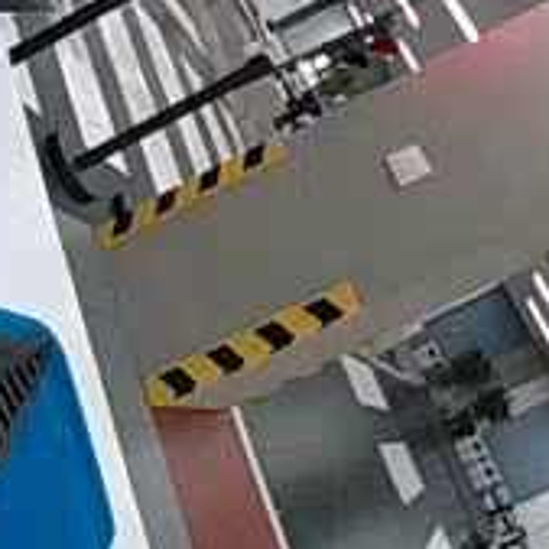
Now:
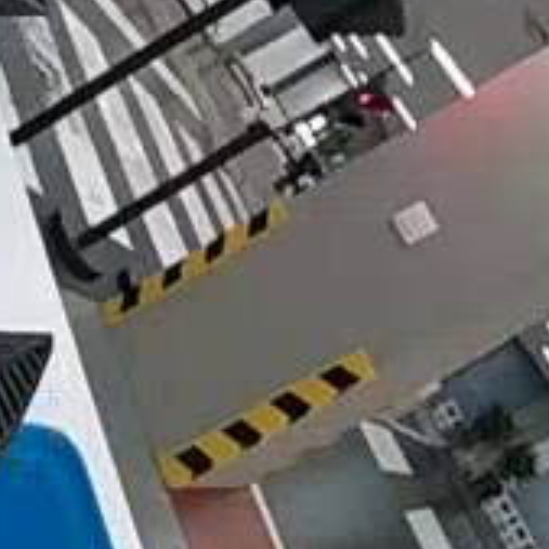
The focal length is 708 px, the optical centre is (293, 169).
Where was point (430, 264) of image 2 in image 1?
[420, 208]
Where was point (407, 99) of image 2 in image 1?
[412, 42]
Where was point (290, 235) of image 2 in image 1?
[285, 171]
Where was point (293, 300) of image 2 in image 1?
[284, 234]
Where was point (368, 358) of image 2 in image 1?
[354, 294]
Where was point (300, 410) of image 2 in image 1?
[284, 340]
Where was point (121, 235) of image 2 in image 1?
[118, 160]
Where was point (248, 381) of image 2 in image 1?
[234, 309]
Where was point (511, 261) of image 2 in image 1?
[500, 209]
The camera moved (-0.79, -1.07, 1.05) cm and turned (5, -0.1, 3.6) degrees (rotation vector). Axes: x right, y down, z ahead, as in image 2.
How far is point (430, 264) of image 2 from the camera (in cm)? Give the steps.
In image 1: (420, 208)
Lens distortion: small
Corrected for the turn = (420, 208) rotated by (-5, 0.1, -3.6) degrees = (426, 262)
Disparity in x = 426 - 430 = -4 px, too small to triangulate
Estimated depth ≈ 236.5 cm
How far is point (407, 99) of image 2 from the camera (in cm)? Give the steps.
In image 1: (412, 42)
Lens distortion: small
Corrected for the turn = (412, 42) rotated by (-5, 0.1, -3.6) degrees = (406, 98)
Disparity in x = 406 - 407 = -1 px, too small to triangulate
Estimated depth ≈ 807.4 cm
